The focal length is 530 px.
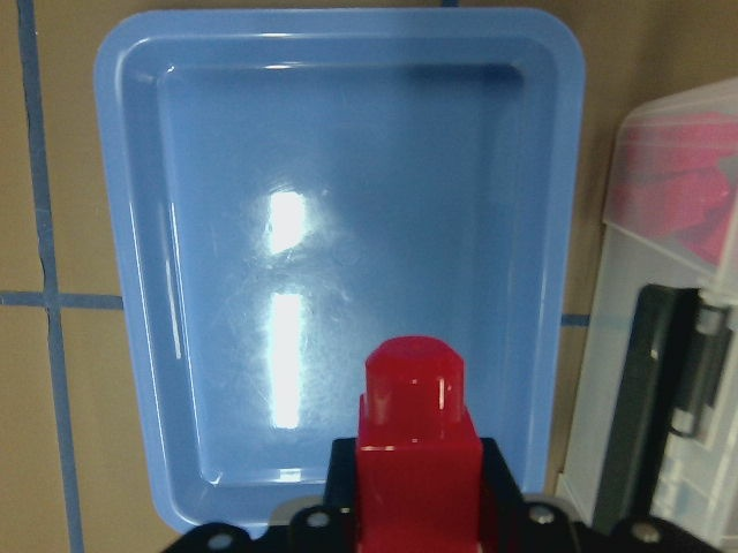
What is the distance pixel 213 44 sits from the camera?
0.30 meters

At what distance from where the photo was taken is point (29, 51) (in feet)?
1.05

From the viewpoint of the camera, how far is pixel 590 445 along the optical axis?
14.95 inches

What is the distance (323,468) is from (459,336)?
141mm

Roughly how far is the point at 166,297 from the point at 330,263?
0.11 m

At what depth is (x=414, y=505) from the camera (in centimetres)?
12.9

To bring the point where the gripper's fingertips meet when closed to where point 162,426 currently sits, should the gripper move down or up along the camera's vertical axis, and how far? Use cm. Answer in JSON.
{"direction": "down", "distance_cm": 4.1}

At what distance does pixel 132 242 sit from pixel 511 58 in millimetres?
246

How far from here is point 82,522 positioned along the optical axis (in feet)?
1.34

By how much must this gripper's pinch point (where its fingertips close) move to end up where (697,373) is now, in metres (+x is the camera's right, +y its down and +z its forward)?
(0.109, -0.022, 0.039)

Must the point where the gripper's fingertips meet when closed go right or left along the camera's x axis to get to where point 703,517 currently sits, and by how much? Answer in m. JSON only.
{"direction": "right", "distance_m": 0.115}

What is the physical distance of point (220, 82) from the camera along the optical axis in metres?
0.33

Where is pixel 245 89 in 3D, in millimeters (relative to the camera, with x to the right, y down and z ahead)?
(-78, -116, 327)

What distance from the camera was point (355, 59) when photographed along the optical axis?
1.047 ft

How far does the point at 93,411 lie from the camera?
0.38 meters

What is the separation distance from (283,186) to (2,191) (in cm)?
17.8

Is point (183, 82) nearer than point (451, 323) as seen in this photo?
Yes

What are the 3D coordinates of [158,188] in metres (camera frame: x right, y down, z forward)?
(-0.134, -0.057, 0.336)

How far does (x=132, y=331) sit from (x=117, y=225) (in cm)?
6.6

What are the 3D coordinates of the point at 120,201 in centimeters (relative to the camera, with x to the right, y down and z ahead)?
(-14.7, -4.5, 31.2)

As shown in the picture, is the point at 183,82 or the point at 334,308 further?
the point at 334,308

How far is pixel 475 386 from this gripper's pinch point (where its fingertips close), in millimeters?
228

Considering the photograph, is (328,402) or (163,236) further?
(328,402)

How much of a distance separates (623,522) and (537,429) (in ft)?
0.83

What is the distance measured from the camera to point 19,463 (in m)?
0.39
